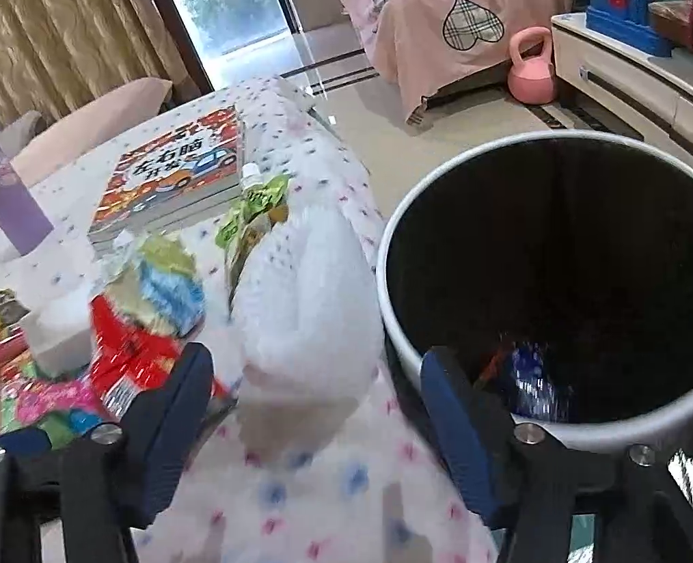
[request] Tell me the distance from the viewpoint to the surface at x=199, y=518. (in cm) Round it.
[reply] 16
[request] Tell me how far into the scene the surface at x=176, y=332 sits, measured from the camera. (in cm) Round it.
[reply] 23
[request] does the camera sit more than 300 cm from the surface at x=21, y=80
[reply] no
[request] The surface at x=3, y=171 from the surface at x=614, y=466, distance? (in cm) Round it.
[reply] 58
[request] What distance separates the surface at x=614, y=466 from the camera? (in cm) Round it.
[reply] 7
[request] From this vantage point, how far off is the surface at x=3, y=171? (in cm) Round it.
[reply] 37
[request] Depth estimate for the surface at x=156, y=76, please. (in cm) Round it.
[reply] 184
